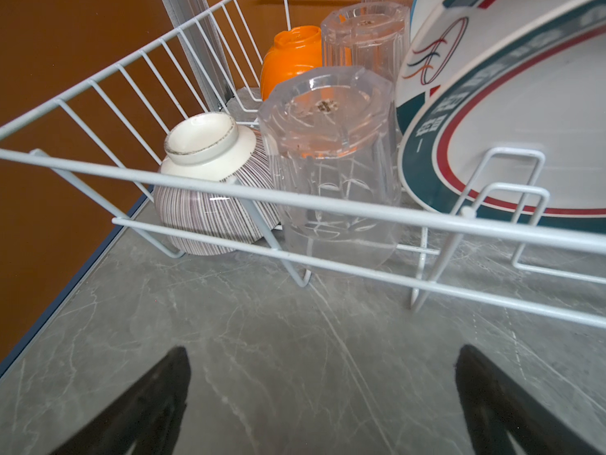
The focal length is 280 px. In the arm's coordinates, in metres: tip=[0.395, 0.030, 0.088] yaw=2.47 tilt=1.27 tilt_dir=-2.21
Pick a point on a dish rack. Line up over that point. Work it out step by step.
Dish rack: at (69, 162)
Where the gripper would land: (337, 414)
Gap right in the image ≈ -0.109 m
Gap up in the image ≈ 0.069 m
Image right, in the arm's axes = (cos(yaw), sin(yaw)) = (cos(2.47), sin(2.47)) = (-0.783, 0.622)
Image up, in the arm's axes = (-sin(yaw), cos(yaw)) = (-0.622, -0.783)
Move = gap right × image right + gap up × image up = -0.109 × (-0.783, 0.622) + 0.069 × (-0.622, -0.783) = (0.042, -0.122) m
Target = tip + move = (0.395, 0.030) + (0.042, -0.122) = (0.437, -0.092) m
Distance to move = √(0.042² + (-0.122)²) = 0.129 m
Lined up before the move (within 0.02 m)? 0.129 ≥ 0.02, so no
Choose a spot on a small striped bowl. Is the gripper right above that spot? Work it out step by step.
Small striped bowl: at (204, 211)
Where the gripper would land: (337, 414)
Gap right in the image ≈ -0.077 m
Gap up in the image ≈ 0.093 m
Image right, in the arm's axes = (cos(yaw), sin(yaw)) = (cos(2.47), sin(2.47)) = (-0.783, 0.622)
Image up, in the arm's axes = (-sin(yaw), cos(yaw)) = (-0.622, -0.783)
Move = gap right × image right + gap up × image up = -0.077 × (-0.783, 0.622) + 0.093 × (-0.622, -0.783) = (0.002, -0.121) m
Target = tip + move = (0.395, 0.030) + (0.002, -0.121) = (0.397, -0.091) m
Distance to move = √(0.002² + (-0.121)²) = 0.121 m
Lined up (within 0.02 m)? 0.121 ≥ 0.02, so no
